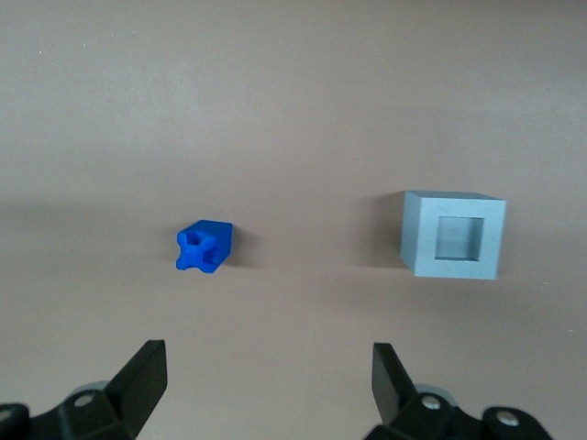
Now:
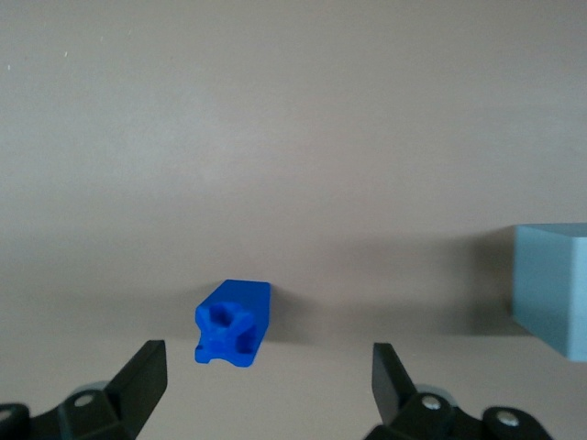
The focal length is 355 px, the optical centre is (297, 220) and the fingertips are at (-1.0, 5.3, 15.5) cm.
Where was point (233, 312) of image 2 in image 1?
[202, 236]
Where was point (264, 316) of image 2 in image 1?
[227, 246]
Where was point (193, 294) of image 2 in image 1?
[175, 229]
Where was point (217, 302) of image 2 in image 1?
[192, 231]
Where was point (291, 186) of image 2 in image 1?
[250, 154]
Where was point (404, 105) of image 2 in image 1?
[333, 99]
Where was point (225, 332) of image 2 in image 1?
[196, 248]
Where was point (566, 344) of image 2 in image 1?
[414, 265]
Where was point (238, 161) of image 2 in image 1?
[213, 134]
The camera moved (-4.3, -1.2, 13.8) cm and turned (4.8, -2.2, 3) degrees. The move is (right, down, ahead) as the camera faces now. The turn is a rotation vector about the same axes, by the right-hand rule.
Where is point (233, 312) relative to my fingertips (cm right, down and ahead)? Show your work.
Same point in image 1: (202, 236)
Lens distortion: small
Without the rotation = (202, 236) rotated by (-4.8, 2.2, -3) degrees = (218, 270)
Shift in y = 270 - 312 = -42 px
Pixels from centre = 270 - 220 = 50 px
Depth = (focal length · move down - pixels from centre · move ahead) / shift = (355 · (-1.2) - 50 · 13.8) / (-42) = (-426 - 690) / (-42) = -1116 / (-42) = 26.6 cm
Right of the camera = (x - centre x) · depth / focal length = (233 - 297) · 26.6 / 355 = -4.8 cm
Down from the camera = (y - centre y) · depth / focal length = (312 - 220) · 26.6 / 355 = 6.9 cm
Offset = (right, down, depth) - fingertips = (-4.8, 6.9, 26.6) - (-1.0, 5.3, 15.5) = (-3.8, 1.6, 11.1) cm
Between the fingers? no
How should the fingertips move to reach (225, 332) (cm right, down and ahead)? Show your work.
Same point in image 1: (196, 248)
Lens distortion: small
Without the rotation = (196, 248) rotated by (-4.8, 2.2, -3) degrees = (212, 283)
Shift in y = 283 - 332 = -49 px
Pixels from centre = 283 - 220 = 63 px
Depth = (focal length · move down - pixels from centre · move ahead) / shift = (355 · (-1.2) - 63 · 13.8) / (-49) = (-426 - 869.4) / (-49) = -1295.4 / (-49) = 26.4 cm
Right of the camera = (x - centre x) · depth / focal length = (225 - 297) · 26.4 / 355 = -5.4 cm
Down from the camera = (y - centre y) · depth / focal length = (332 - 220) · 26.4 / 355 = 8.3 cm
Offset = (right, down, depth) - fingertips = (-5.4, 8.3, 26.4) - (-1.0, 5.3, 15.5) = (-4.4, 3.0, 10.9) cm
Between the fingers? no
